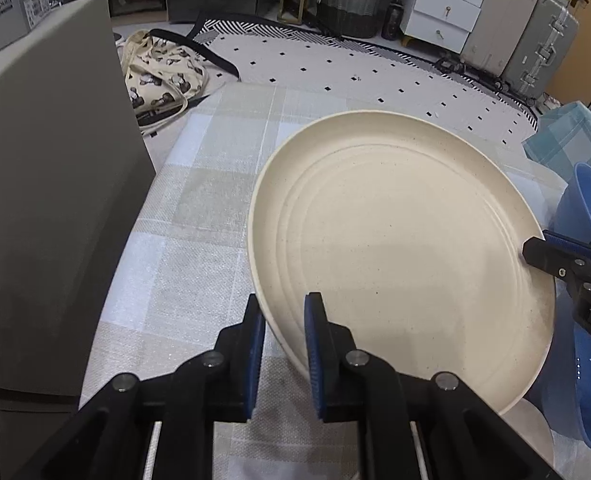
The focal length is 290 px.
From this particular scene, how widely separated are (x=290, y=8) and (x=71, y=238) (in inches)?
64.66

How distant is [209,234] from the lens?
0.221 m

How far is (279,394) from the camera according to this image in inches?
6.81

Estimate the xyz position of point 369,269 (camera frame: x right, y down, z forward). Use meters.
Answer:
(0.040, 0.016, 0.156)

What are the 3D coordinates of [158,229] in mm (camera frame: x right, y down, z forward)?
(-109, -7, 217)

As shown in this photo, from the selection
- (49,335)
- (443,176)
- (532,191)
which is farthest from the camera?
(532,191)

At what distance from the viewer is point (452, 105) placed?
1.017 m

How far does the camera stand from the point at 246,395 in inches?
2.70

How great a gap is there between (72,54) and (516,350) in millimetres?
463

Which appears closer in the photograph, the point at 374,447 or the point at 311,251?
the point at 374,447

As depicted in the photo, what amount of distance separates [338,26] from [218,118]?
52.63 inches

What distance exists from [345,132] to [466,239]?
10.8cm

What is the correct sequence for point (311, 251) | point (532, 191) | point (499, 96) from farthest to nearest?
point (499, 96) → point (532, 191) → point (311, 251)

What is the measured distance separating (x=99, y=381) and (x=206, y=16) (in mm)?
1595

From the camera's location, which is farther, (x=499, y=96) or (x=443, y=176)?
(x=499, y=96)

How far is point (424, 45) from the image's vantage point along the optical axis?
124.2 centimetres

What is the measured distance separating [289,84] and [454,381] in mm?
1021

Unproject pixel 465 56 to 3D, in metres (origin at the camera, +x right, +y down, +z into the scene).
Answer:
(0.941, -0.978, 1.161)

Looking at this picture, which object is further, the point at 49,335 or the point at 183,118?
the point at 183,118

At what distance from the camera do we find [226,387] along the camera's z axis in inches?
2.78

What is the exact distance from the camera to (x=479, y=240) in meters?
0.172

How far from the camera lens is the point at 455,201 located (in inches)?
7.18

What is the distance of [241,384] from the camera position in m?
0.072
